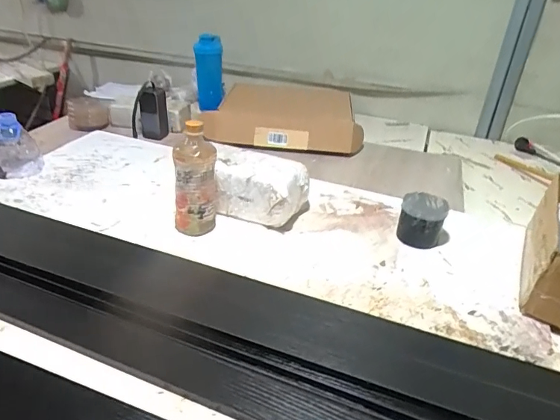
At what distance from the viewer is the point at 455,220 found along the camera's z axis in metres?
0.91

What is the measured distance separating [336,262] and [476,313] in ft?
0.75

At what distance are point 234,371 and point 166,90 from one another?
1392 mm

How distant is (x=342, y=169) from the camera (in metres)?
1.07

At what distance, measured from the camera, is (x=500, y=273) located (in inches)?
29.93

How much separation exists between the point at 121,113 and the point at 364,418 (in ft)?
3.73

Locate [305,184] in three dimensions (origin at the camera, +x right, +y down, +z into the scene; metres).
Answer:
(0.050, -0.049, 0.849)

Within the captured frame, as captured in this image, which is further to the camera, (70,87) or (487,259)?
(70,87)

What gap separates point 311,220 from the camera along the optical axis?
34.70 inches

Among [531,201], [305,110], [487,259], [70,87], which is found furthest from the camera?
[70,87]

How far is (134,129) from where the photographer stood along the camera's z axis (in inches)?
51.06

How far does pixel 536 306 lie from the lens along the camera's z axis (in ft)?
2.15

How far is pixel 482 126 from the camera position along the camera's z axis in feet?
4.31

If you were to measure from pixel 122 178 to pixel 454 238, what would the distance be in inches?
29.05

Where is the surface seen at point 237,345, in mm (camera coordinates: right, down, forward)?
(-54, 170, 550)

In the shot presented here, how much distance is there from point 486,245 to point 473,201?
0.626 ft

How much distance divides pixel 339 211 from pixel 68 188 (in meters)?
0.58

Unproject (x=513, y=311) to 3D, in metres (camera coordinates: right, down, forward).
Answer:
(0.364, 0.158, 0.682)

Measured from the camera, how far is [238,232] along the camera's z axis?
0.86m

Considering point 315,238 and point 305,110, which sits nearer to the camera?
point 315,238

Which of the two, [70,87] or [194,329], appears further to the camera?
[70,87]

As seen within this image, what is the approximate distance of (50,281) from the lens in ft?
2.11

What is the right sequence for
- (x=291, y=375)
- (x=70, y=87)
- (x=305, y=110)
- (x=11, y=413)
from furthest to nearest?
(x=70, y=87) > (x=305, y=110) > (x=291, y=375) > (x=11, y=413)
